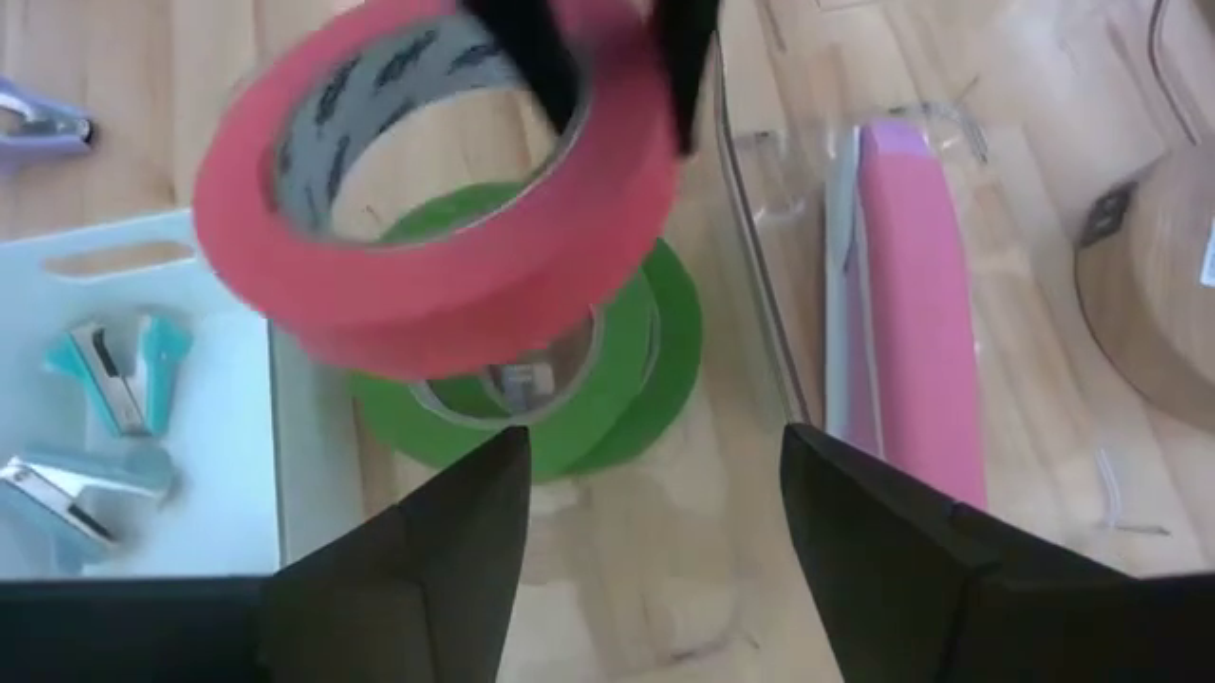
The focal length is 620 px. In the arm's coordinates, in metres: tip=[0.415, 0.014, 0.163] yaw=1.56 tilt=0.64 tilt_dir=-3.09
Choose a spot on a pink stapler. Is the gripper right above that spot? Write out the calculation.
Pink stapler: at (912, 306)
Where the gripper would land: (642, 494)
Offset right in the picture ≈ 0.099 m
Offset up in the picture ≈ 0.066 m
Picture right, in the arm's axes = (cos(yaw), sin(yaw)) = (cos(1.56), sin(1.56)) = (0.011, 1.000)
Picture up, in the arm's axes = (-sin(yaw), cos(yaw)) = (-1.000, 0.011)
Move = offset right × picture right + offset up × picture up = 0.099 × (0.011, 1.000) + 0.066 × (-1.000, 0.011) = (-0.065, 0.100) m
Target = tip + move = (0.415, 0.014) + (-0.065, 0.100) = (0.350, 0.114) m
Distance to move = √((-0.065)² + 0.100²) = 0.119 m
Lined up (within 0.02 m)? 0.119 ≥ 0.02, so no
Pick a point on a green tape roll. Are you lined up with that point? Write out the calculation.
Green tape roll: at (572, 382)
Where the gripper would land: (642, 494)
Offset right in the picture ≈ -0.029 m
Offset up in the picture ≈ 0.045 m
Picture right, in the arm's axes = (cos(yaw), sin(yaw)) = (cos(1.56), sin(1.56)) = (0.011, 1.000)
Picture up, in the arm's axes = (-sin(yaw), cos(yaw)) = (-1.000, 0.011)
Move = offset right × picture right + offset up × picture up = -0.029 × (0.011, 1.000) + 0.045 × (-1.000, 0.011) = (-0.045, -0.029) m
Target = tip + move = (0.415, 0.014) + (-0.045, -0.029) = (0.370, -0.015) m
Distance to move = √((-0.045)² + (-0.029)²) = 0.054 m
Lined up (within 0.02 m)? 0.054 ≥ 0.02, so no
